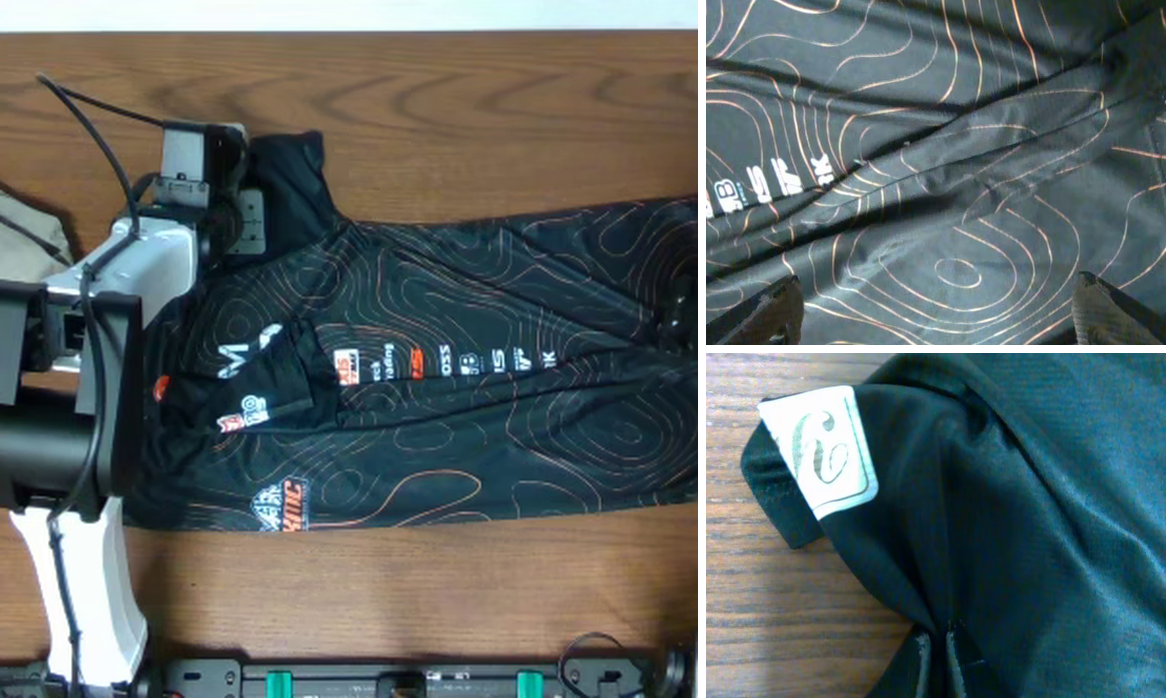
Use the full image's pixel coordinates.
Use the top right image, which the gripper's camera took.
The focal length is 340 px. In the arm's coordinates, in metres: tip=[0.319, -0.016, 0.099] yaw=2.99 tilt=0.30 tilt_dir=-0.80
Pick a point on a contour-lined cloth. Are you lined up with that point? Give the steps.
Contour-lined cloth: at (959, 200)
Where the gripper would land: (981, 192)
Error right in the image ≈ -0.012 m
Error up in the image ≈ -0.006 m
Image right, in the arm's axes = (cos(yaw), sin(yaw)) = (cos(2.99), sin(2.99)) = (-0.989, 0.151)
Image up, in the arm's axes = (-sin(yaw), cos(yaw)) = (-0.151, -0.989)
Move = error right × image right + error up × image up = -0.012 × (-0.989, 0.151) + (-0.006) × (-0.151, -0.989) = (0.013, 0.004) m
New position = tip + move = (0.319, -0.016) + (0.013, 0.004) = (0.332, -0.012) m
Distance to move = √(0.013² + 0.004²) = 0.014 m
Lined up (within 0.02 m)? 0.014 < 0.02, so yes
